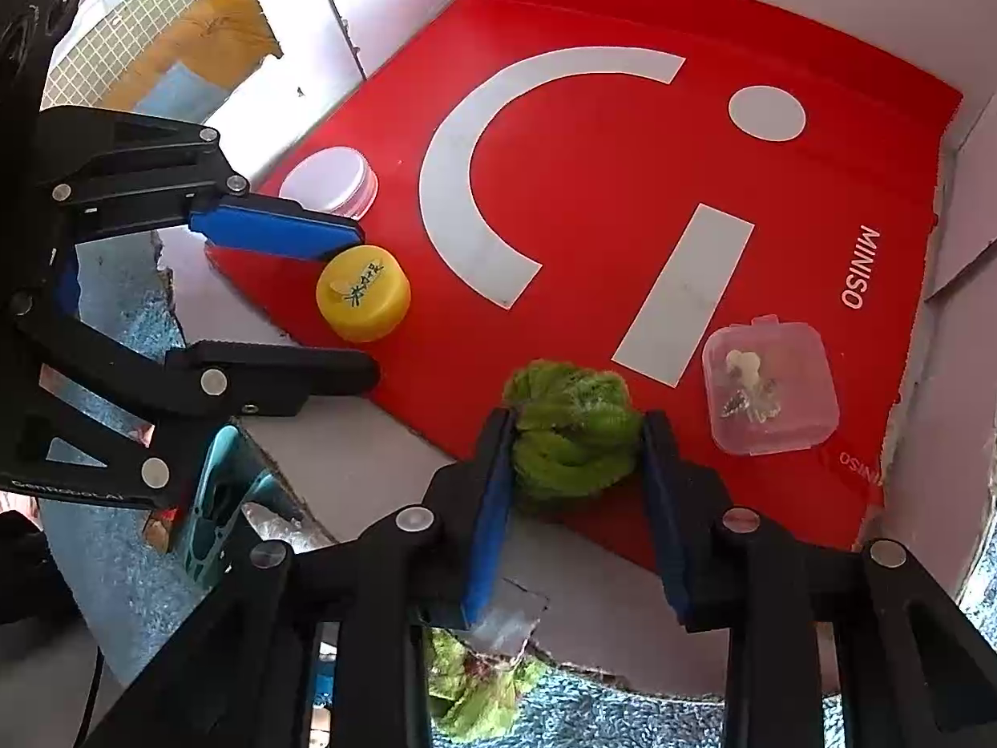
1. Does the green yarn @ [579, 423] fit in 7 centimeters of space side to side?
Yes
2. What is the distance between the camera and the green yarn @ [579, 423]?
Approximately 4.3 inches
